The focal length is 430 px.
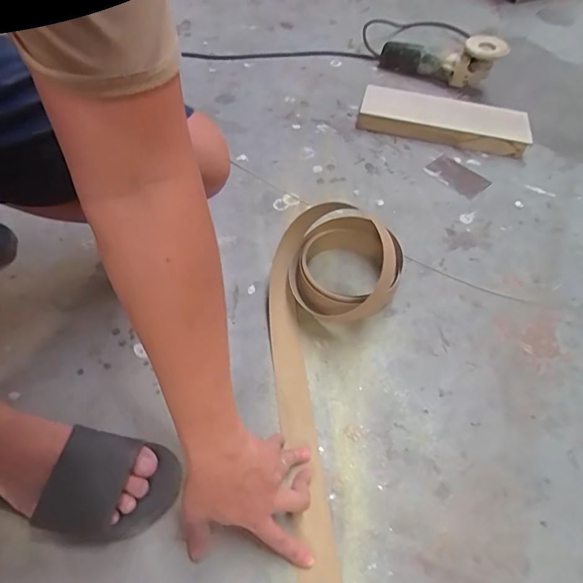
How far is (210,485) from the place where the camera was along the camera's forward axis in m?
0.40

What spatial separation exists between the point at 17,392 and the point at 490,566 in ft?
1.99

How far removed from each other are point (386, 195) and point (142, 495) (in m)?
0.65

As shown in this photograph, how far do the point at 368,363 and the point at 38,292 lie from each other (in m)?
0.50

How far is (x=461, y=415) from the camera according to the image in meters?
0.58

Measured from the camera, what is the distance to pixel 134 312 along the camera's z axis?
344 millimetres

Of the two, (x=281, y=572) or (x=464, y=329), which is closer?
(x=281, y=572)

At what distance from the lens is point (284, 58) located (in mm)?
1101

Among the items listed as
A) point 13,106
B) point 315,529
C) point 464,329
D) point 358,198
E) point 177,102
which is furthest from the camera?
point 358,198

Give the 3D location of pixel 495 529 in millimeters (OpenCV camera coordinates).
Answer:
(235, 275, 500)

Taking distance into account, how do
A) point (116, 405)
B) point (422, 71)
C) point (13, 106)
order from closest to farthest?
point (13, 106)
point (116, 405)
point (422, 71)

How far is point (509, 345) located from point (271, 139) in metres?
0.60

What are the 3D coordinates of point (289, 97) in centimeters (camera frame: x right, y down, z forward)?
(-0.5, -44.3, 99.0)

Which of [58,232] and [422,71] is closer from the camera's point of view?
[58,232]

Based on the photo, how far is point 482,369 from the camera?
62.1cm

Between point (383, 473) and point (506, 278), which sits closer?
point (383, 473)

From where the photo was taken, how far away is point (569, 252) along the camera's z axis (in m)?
0.78

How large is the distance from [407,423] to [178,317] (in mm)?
369

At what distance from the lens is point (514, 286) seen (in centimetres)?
70.2

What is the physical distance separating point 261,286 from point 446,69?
28.51 inches

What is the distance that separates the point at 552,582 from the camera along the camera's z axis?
47.4 centimetres

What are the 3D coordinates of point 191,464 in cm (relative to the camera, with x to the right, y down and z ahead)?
(-9.0, 15.6, 39.0)

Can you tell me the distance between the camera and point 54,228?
71.0cm
